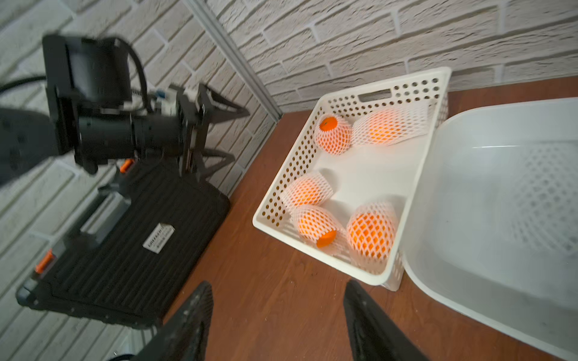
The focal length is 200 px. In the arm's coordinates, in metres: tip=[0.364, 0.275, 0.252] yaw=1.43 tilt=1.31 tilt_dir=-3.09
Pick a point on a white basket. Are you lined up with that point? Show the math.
White basket: pixel (374, 173)
Going straight down, the gripper lands at: (403, 353)
Gap right in the image ≈ 0.048 m, after correcting for the viewing angle (in raw pixels, the point is left of the landing spot)
Gap up in the image ≈ 0.244 m
Image right, in the arm's axes = (cos(yaw), sin(yaw)) = (cos(1.43), sin(1.43)) = (0.140, 0.990)
Image up, in the arm's axes = (-sin(yaw), cos(yaw)) = (-0.990, 0.140)
Move = gap right · image right + gap up · image up = 0.048 · (0.140, 0.990) + 0.244 · (-0.990, 0.140) = (-0.235, 0.082) m
Goal = tip + move = (0.364, 0.275) + (-0.235, 0.082) = (0.129, 0.357) m
Distance to move = √((-0.235)² + 0.082²) = 0.249 m
Lined up (within 0.02 m)? 0.249 ≥ 0.02, so no
